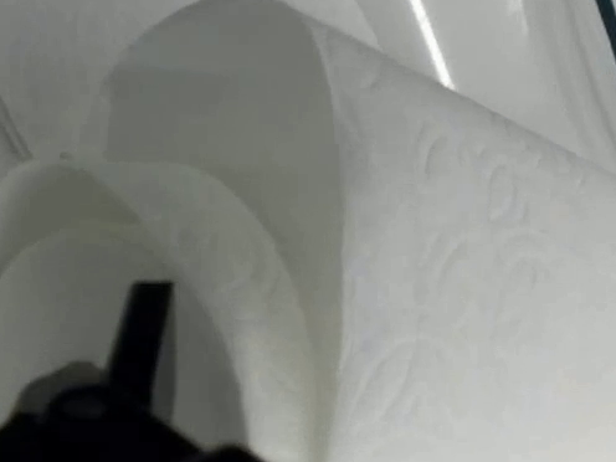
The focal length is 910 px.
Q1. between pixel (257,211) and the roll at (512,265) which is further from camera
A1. The roll at (512,265).

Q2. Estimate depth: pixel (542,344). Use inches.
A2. 9.1in.

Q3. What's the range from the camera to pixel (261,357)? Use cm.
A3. 17.2cm.

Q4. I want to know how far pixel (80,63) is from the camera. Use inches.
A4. 11.0in.

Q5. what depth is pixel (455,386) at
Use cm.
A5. 20.0cm.

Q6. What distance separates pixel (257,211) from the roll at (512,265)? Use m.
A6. 0.070m.

